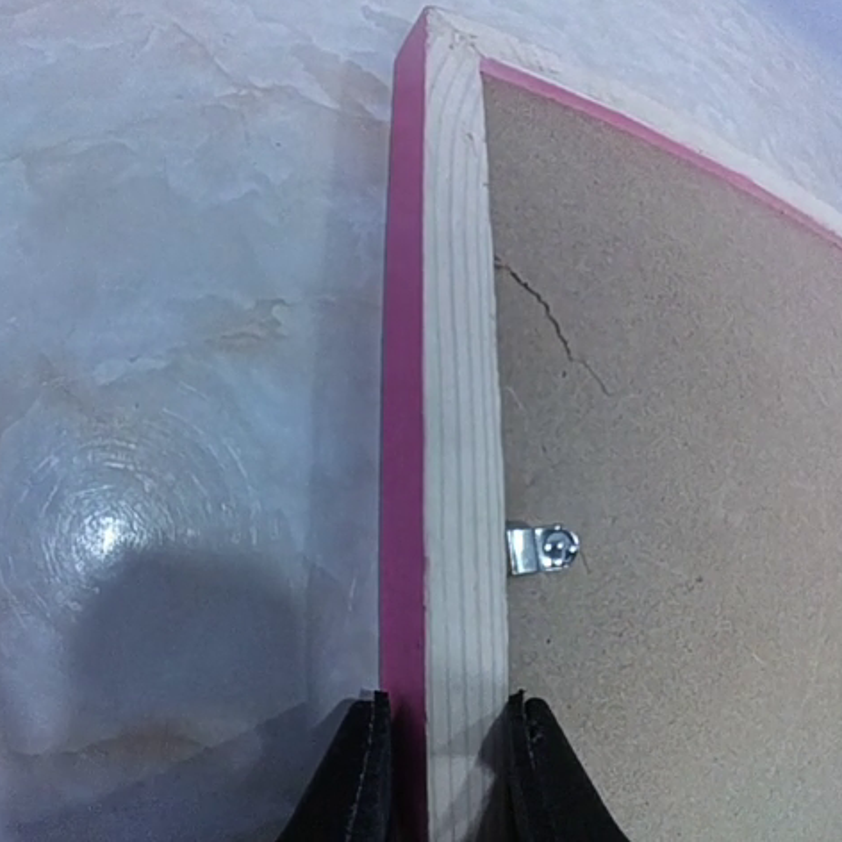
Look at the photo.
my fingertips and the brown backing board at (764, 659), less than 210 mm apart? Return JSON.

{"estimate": true}

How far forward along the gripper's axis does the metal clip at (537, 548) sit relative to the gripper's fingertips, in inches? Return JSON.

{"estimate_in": 1.1}

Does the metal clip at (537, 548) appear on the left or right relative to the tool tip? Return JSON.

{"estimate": "right"}

